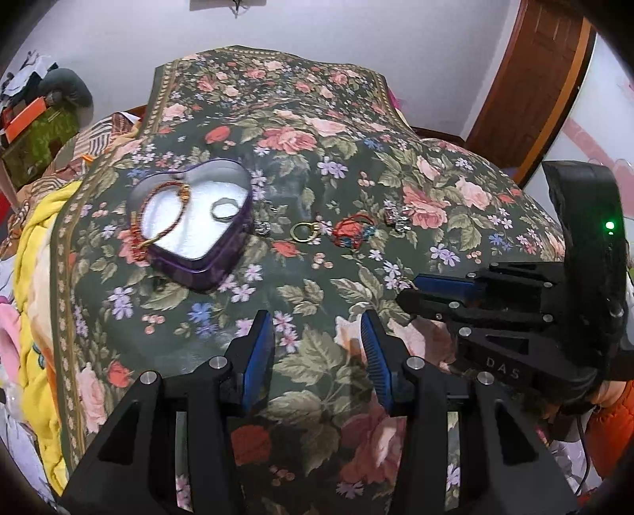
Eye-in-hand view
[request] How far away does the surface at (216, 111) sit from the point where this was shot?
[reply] 42.9 cm
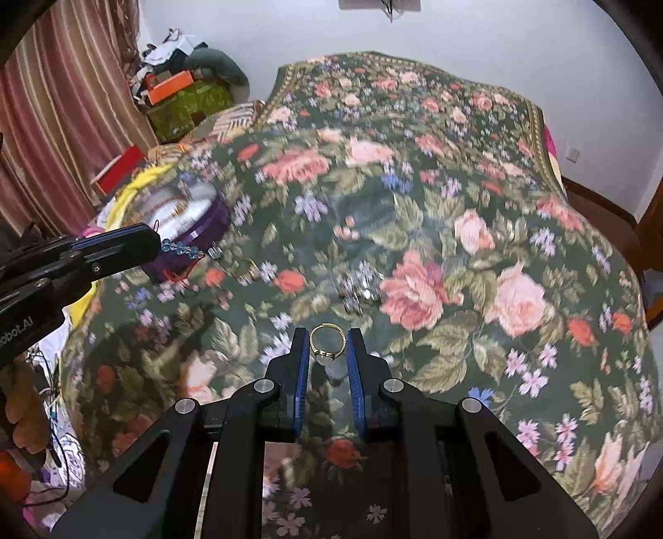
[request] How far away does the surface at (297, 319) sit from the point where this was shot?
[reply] 16.6 cm
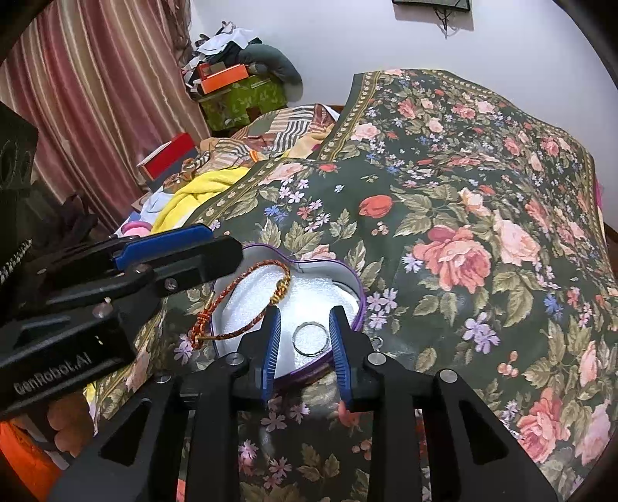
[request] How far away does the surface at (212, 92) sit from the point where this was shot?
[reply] 113.5 cm
